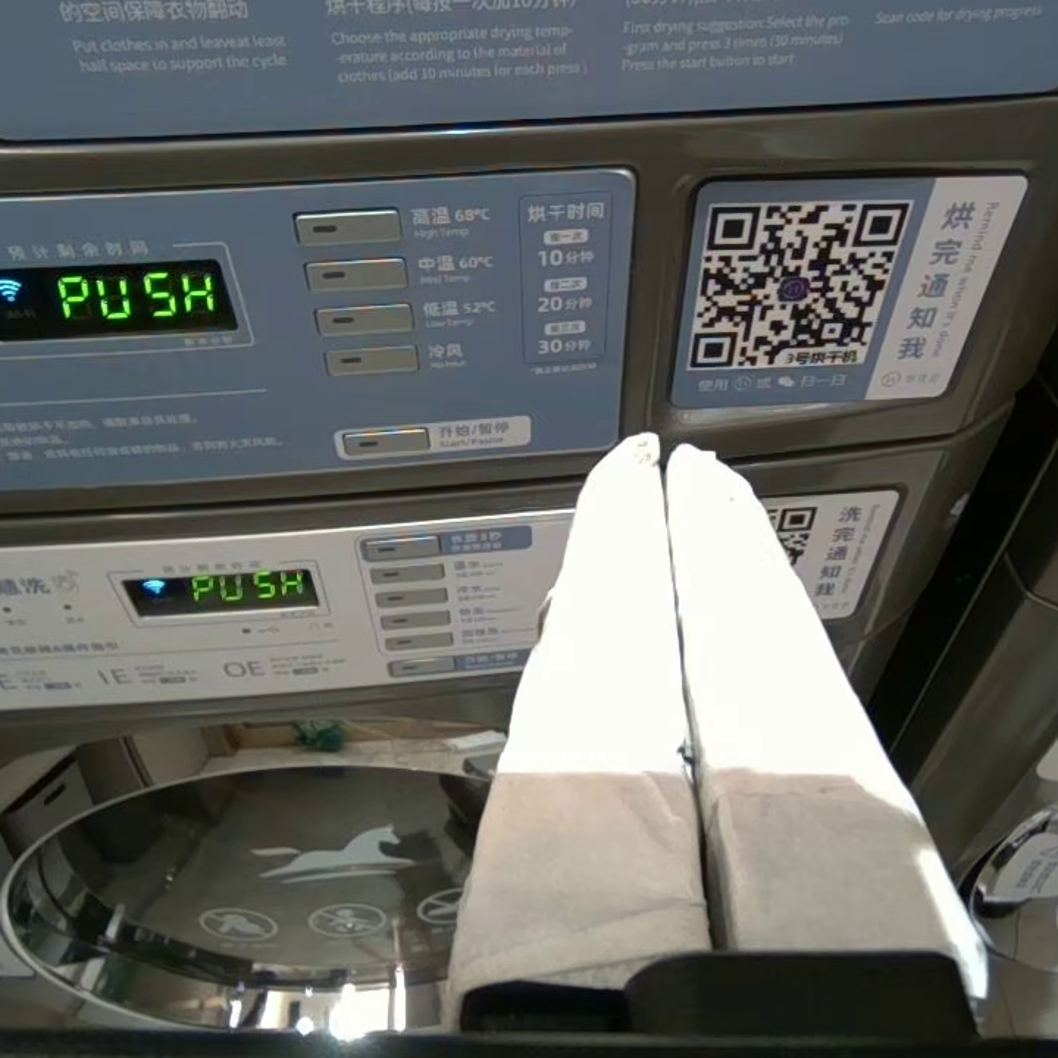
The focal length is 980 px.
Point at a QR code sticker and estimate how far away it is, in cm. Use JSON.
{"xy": [798, 254], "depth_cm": 29.4}
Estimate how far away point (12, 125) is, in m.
0.23
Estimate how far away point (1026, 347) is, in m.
0.35
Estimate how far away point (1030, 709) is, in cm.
54.9
